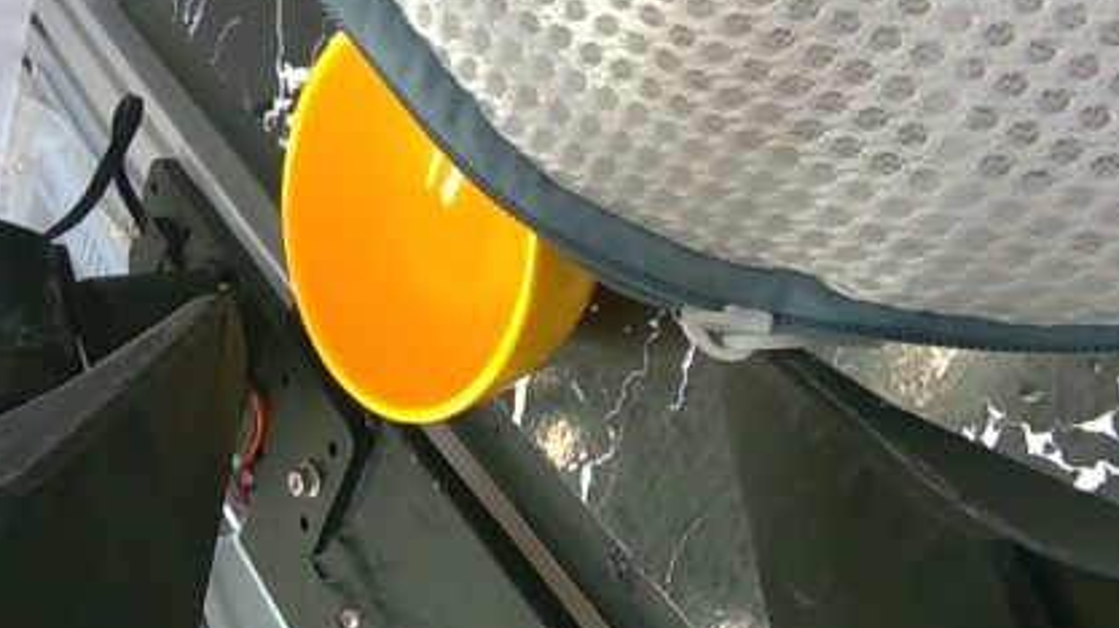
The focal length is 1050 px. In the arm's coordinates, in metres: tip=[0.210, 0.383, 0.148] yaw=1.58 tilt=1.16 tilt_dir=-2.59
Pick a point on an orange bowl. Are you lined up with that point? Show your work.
Orange bowl: at (406, 264)
Where the gripper would land if lowered vertically: (926, 304)
Error right in the image ≈ -0.145 m
Error up in the image ≈ 0.008 m
Image right, in the arm's axes = (cos(yaw), sin(yaw)) = (cos(1.58), sin(1.58)) = (-0.009, 1.000)
Image up, in the arm's axes = (-sin(yaw), cos(yaw)) = (-1.000, -0.009)
Move = error right × image right + error up × image up = -0.145 × (-0.009, 1.000) + 0.008 × (-1.000, -0.009) = (-0.007, -0.145) m
New position = tip + move = (0.210, 0.383) + (-0.007, -0.145) = (0.203, 0.238) m
Distance to move = √((-0.007)² + (-0.145)²) = 0.145 m
Lined up (within 0.02 m)? 0.145 ≥ 0.02, so no
